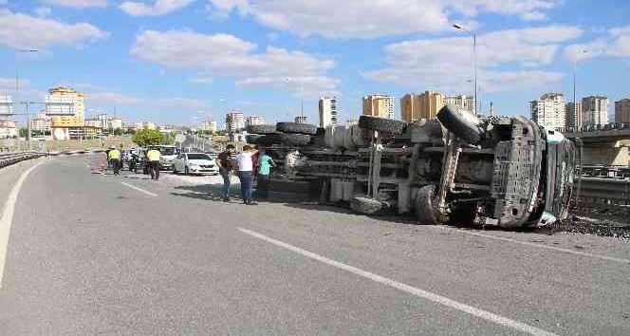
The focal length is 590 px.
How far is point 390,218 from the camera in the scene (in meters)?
11.2

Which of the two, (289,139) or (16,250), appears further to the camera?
(289,139)

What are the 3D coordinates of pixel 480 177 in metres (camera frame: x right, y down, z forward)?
(2.88, 0.17, 10.21)

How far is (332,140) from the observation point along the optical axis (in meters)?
13.6

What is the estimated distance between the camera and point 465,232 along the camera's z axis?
935 cm

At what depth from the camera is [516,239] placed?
856 cm

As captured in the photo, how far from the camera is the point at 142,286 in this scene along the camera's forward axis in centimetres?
573

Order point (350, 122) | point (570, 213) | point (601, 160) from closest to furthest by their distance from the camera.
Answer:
point (570, 213) → point (350, 122) → point (601, 160)

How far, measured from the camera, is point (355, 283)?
572 cm

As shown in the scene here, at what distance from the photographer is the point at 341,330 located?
435cm

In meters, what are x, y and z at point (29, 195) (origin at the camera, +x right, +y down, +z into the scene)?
(-7.94, 0.75, 16.36)

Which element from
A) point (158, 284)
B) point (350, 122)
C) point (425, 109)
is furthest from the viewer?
point (425, 109)

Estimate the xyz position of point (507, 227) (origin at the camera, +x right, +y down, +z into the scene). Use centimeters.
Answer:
(315, 97, 962)

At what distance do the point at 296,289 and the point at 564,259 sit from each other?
11.2ft

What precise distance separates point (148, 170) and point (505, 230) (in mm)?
21992

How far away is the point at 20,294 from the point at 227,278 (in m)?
1.93

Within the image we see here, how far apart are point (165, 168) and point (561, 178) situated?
90.3 ft

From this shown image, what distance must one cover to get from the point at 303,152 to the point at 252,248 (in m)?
7.25

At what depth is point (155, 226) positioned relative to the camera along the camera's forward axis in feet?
32.2

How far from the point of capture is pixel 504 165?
9.50 metres

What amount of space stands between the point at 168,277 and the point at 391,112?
126 feet

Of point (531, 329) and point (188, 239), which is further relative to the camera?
point (188, 239)

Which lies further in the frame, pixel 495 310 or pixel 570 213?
pixel 570 213
